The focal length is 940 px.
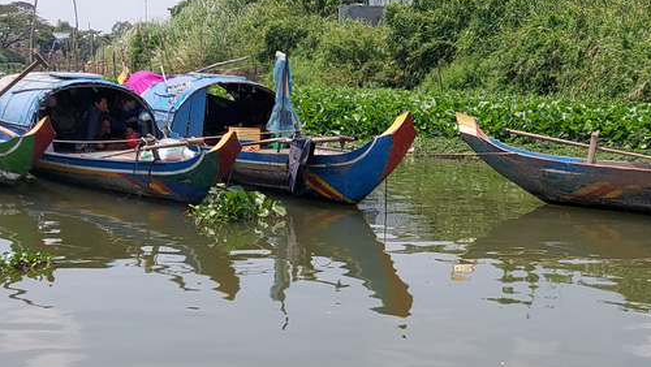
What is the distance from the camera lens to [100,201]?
11.5 metres

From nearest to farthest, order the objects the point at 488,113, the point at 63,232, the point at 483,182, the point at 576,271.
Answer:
the point at 576,271
the point at 63,232
the point at 483,182
the point at 488,113

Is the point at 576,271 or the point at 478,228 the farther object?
the point at 478,228

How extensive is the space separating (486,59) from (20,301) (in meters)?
14.8

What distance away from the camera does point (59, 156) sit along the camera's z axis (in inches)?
470

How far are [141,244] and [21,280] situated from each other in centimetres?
163

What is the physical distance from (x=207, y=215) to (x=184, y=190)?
1014mm

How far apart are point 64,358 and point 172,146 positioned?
5.41 meters

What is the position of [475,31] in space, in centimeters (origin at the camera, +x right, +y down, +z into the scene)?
(341, -343, 2109)

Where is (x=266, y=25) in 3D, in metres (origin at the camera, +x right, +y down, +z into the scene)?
(-1.62, -4.43, 26.82)

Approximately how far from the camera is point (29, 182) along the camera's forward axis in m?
12.9

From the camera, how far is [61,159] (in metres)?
11.9

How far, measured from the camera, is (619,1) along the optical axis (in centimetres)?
1842

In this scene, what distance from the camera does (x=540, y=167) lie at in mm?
10061

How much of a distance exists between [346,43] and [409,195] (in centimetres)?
1178

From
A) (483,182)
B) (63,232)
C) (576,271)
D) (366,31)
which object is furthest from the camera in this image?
(366,31)

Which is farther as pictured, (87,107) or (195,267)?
(87,107)

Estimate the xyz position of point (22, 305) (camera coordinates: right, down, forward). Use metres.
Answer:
(-2.08, 0.85, 6.70)

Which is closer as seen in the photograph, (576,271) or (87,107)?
(576,271)

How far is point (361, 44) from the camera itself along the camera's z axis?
2292cm

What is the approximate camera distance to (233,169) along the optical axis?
11.4 m

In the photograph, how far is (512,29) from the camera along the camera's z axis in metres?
20.3

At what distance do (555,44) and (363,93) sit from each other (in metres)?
3.90
